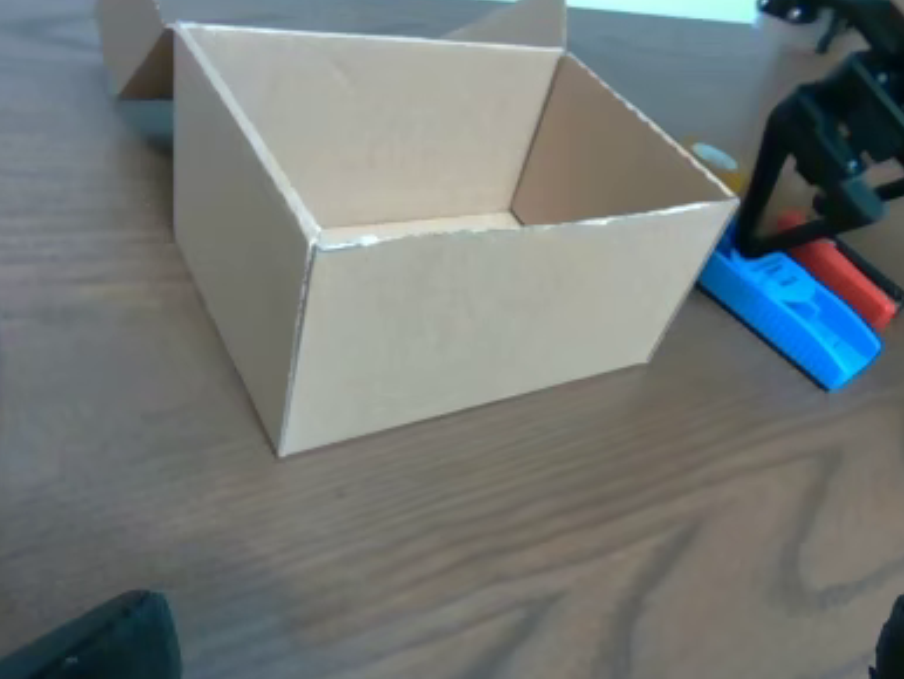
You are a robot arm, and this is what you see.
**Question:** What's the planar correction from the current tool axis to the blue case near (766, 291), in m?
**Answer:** 0.137 m right, 0.077 m down

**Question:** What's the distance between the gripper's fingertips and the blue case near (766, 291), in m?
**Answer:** 0.366 m

